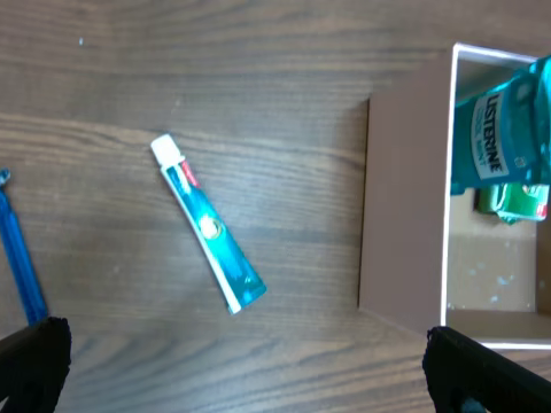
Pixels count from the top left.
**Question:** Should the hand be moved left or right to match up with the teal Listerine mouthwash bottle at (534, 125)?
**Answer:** right

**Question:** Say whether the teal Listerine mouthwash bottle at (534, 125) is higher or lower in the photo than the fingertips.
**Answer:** higher

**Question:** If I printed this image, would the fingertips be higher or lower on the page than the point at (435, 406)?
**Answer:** higher

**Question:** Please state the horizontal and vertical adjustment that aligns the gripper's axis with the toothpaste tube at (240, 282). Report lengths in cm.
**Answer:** 0.4 to the left and 10.6 down

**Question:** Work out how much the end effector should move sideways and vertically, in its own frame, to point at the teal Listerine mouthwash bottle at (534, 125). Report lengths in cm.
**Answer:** 16.6 to the right and 2.1 up

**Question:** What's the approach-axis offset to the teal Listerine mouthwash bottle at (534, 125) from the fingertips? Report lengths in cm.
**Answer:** 14.0

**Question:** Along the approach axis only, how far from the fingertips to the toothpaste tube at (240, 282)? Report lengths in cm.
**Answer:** 16.2

